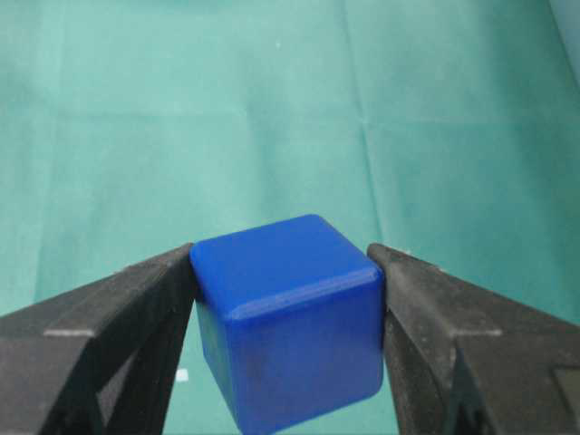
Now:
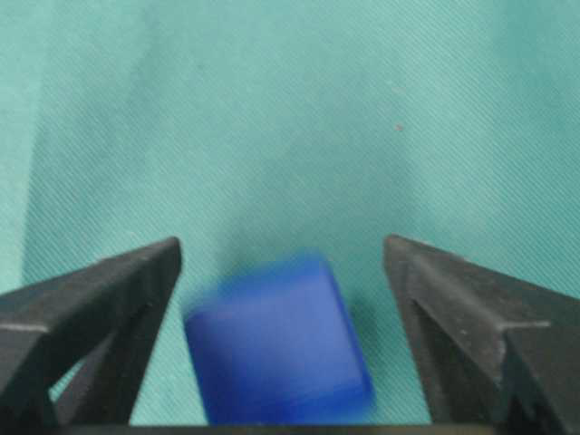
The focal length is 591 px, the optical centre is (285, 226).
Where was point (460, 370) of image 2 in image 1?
on the gripper
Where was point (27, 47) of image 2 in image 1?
[23, 153]
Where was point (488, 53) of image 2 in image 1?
[257, 154]
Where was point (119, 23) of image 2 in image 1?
[72, 141]
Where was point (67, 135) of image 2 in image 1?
[46, 195]
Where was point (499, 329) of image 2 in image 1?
on the gripper
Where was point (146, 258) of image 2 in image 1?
on the gripper
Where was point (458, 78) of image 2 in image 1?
[243, 166]
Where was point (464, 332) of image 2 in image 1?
on the gripper
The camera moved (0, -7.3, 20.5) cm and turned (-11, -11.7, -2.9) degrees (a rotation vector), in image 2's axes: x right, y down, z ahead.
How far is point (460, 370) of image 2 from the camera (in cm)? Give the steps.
Match in image 1: it moves with the camera, so can't triangulate
Depth ≈ 12.2 cm
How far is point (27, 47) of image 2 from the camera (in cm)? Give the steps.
Match in image 1: (23, 153)
Lens distortion: small
Without the rotation = (23, 153) rotated by (11, 11.7, 2.9) degrees = (156, 32)
Shift in x = 156 - 27 = 129 px
Pixels from centre = 156 - 285 = -129 px
Depth = (focal length * move right - pixels from centre * move ahead) / shift = (591 * 0 - (-129) * 20.5) / 129 = (0 - (-2644.5)) / 129 = 2644.5 / 129 = 20.5 cm
